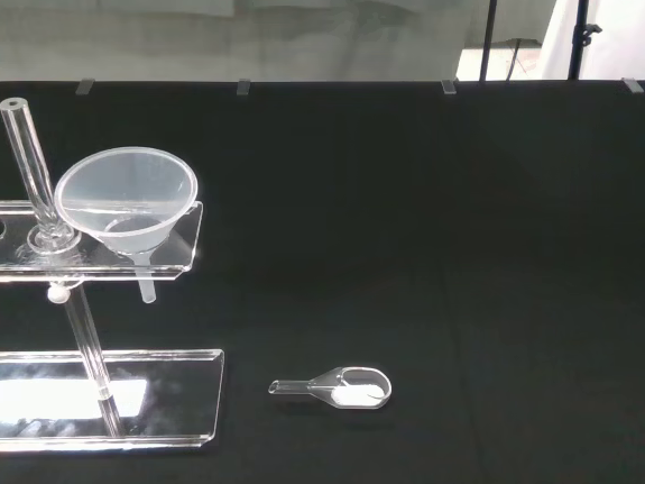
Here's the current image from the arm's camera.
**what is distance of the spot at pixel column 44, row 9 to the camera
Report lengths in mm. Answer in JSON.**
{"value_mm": 1208}

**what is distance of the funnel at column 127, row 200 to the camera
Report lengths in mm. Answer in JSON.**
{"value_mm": 489}

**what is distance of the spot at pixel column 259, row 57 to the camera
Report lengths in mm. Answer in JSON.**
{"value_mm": 1319}

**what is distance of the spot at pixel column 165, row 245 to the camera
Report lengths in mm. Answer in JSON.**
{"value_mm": 472}

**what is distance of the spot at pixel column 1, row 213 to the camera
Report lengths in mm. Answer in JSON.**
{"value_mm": 498}

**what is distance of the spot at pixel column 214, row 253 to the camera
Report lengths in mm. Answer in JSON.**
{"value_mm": 743}

